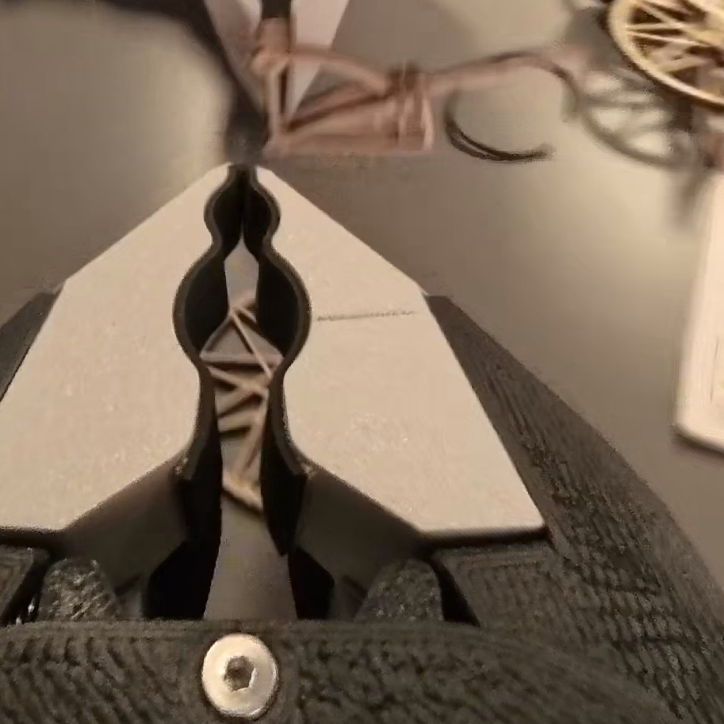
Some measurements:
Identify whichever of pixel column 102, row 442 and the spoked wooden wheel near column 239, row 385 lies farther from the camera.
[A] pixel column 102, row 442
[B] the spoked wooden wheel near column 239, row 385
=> B
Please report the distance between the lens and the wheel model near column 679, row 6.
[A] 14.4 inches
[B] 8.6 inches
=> B
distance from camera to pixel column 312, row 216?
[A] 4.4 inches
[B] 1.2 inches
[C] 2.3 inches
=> A
